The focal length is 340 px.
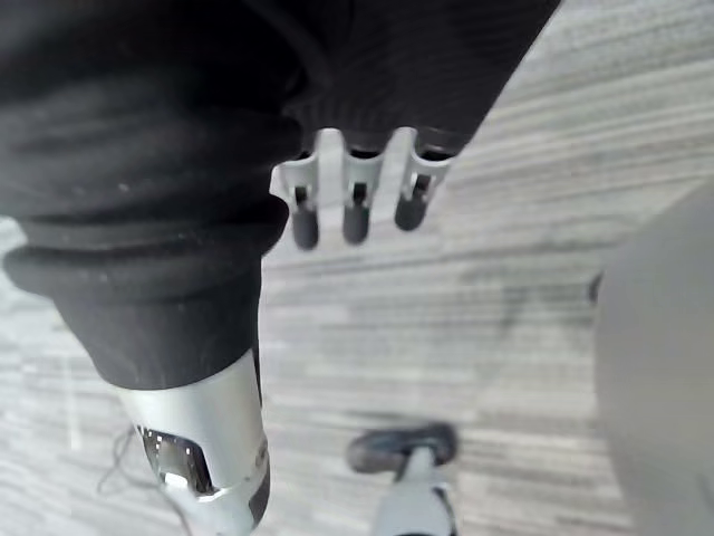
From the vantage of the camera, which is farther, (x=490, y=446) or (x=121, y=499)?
(x=121, y=499)

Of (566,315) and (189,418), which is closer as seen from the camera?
(189,418)

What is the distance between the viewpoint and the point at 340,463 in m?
0.65

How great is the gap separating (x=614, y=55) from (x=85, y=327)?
65.6 cm

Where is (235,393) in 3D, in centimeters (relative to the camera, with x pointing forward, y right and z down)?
(7.2, -2.4, 2.4)

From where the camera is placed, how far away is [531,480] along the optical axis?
52.3 centimetres

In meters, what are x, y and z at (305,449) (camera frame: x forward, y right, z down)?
(0.683, -0.088, 0.348)

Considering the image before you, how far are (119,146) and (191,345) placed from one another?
3.4cm

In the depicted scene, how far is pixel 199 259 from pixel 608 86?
0.62 metres

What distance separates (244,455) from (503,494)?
2.034 ft

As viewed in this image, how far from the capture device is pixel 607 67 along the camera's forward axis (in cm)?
46.0

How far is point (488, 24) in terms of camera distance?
0.07 m

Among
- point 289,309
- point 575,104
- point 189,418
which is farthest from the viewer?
point 289,309

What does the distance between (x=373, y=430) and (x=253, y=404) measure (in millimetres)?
599

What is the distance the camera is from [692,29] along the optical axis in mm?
419

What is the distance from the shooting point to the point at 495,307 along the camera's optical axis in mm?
527

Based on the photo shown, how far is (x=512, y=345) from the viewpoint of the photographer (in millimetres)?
522

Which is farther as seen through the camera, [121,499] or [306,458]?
[121,499]

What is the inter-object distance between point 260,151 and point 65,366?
4.657ft

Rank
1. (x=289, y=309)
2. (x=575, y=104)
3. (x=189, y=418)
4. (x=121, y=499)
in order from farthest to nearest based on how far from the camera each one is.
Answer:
1. (x=121, y=499)
2. (x=289, y=309)
3. (x=575, y=104)
4. (x=189, y=418)

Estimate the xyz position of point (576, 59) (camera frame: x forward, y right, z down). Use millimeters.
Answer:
(473, 324, -311)

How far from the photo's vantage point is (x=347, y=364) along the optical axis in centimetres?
63.3

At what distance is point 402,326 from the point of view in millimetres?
586
